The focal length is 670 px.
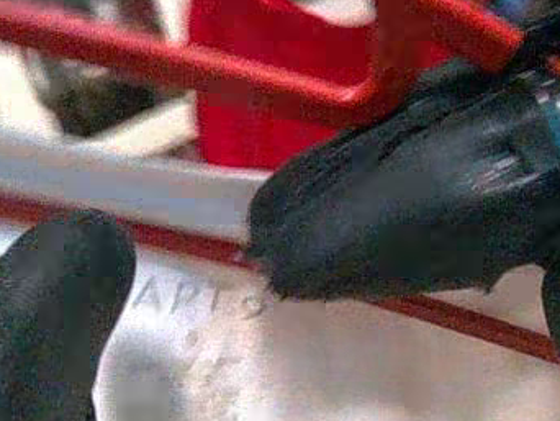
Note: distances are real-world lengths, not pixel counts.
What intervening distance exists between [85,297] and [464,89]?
0.06 m

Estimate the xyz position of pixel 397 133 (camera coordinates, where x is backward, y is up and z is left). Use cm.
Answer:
(-10.0, 1.2, -1.8)

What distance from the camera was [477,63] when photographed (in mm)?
93

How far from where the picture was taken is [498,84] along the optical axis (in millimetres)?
98

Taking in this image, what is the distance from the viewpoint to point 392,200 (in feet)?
0.32

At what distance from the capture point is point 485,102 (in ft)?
0.32

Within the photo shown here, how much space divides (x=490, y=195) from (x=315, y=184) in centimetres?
2.9

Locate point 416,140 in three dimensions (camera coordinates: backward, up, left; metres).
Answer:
(-0.097, 0.010, -0.020)

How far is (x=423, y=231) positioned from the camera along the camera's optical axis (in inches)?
3.70

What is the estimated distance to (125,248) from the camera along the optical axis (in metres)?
0.10

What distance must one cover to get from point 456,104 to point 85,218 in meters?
0.06

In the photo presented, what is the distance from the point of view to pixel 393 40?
0.09m

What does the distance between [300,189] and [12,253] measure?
47mm

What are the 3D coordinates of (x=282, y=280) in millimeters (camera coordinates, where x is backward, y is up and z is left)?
(-109, -11, 0)

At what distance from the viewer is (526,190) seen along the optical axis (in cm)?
9.0

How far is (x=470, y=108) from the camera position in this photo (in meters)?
0.10
